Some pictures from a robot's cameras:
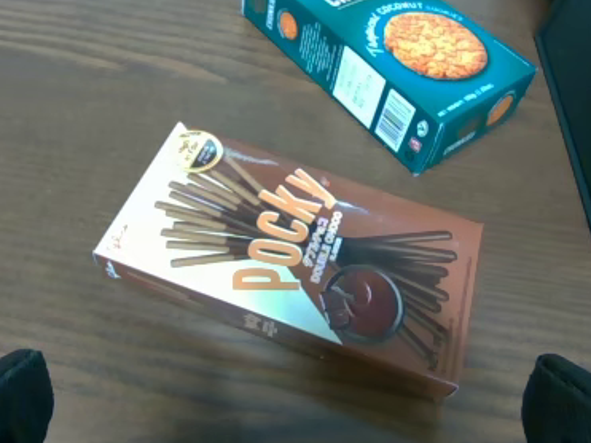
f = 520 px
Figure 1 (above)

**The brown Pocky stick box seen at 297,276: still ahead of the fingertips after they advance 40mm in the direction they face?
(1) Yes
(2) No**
(1)

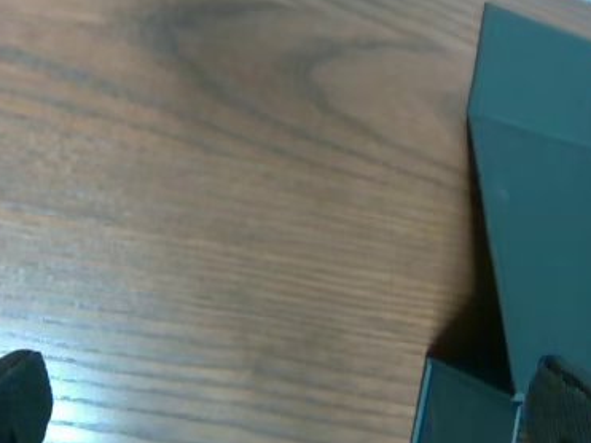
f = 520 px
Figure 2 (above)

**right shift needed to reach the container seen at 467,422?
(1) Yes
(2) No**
(1)

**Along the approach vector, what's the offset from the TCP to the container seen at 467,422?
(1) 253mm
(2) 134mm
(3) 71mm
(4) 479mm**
(2)

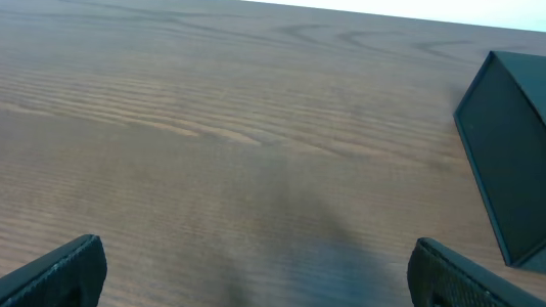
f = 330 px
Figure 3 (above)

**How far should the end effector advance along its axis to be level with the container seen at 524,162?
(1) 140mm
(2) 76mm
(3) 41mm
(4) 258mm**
(1)

